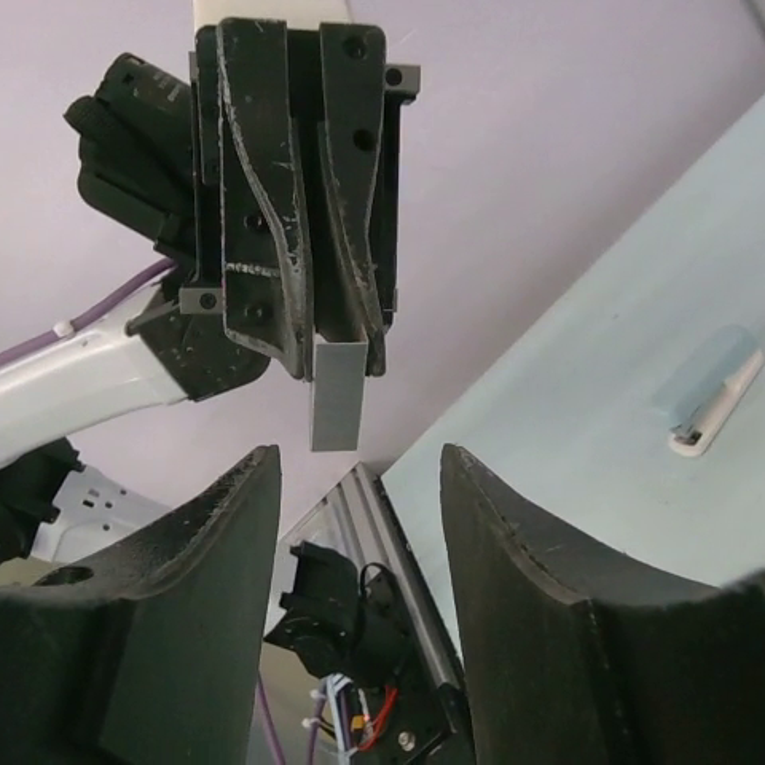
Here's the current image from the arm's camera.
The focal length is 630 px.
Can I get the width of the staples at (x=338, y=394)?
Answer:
about 0.013 m
